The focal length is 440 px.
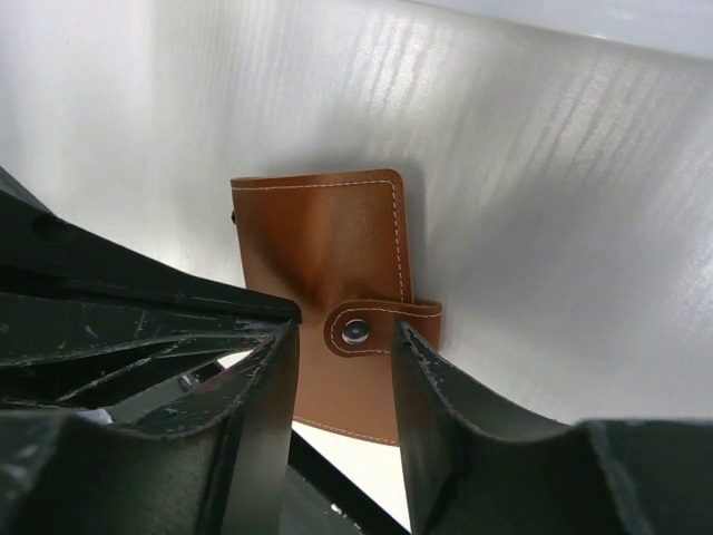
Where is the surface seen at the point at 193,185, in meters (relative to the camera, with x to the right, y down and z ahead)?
(-0.080, -0.042, 0.214)

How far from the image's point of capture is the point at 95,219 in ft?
0.933

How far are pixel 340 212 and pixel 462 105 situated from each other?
5.0cm

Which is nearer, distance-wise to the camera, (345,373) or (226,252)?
(345,373)

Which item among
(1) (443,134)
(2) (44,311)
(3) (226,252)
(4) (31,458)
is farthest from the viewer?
(3) (226,252)

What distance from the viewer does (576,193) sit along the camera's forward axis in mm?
118

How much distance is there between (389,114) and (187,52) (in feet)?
0.350

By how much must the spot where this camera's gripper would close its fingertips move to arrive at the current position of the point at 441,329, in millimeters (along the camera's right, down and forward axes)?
(34, 0, 5)

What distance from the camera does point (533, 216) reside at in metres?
0.126

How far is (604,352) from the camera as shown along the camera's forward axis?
0.125 meters

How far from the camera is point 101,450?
0.038 m

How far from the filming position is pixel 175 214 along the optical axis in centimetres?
23.0

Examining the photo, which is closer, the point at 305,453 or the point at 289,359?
the point at 289,359

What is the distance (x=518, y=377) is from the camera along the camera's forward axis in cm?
14.2

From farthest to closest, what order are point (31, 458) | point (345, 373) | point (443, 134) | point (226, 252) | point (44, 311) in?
point (226, 252)
point (345, 373)
point (443, 134)
point (44, 311)
point (31, 458)

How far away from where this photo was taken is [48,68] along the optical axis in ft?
0.870

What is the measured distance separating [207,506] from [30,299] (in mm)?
79

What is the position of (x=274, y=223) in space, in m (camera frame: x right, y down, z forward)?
(-0.030, -0.017, 0.160)

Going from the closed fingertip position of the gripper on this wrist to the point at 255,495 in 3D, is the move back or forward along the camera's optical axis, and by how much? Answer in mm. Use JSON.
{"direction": "back", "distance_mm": 65}

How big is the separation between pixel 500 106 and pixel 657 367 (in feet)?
0.275

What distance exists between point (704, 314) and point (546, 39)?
8.1 cm

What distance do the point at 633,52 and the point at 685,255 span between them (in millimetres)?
51

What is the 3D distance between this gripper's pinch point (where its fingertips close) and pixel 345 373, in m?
0.023

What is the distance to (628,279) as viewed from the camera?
0.380 feet

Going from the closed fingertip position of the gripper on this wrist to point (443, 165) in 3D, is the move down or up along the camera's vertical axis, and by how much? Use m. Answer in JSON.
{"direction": "up", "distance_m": 0.053}

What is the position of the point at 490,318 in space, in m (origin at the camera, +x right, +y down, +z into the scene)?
(0.044, 0.015, 0.142)
